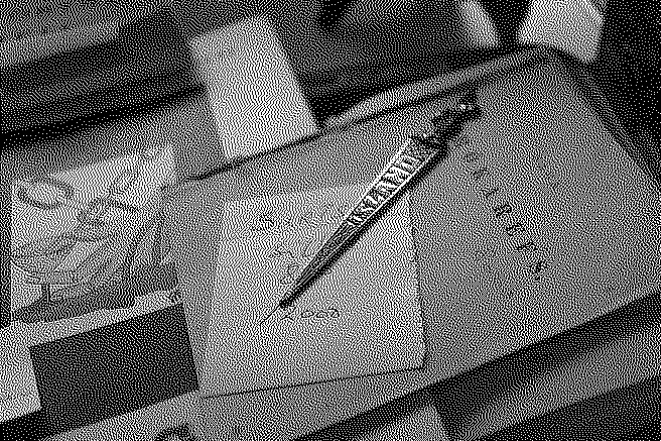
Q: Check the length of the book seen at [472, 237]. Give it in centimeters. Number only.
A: 26.9
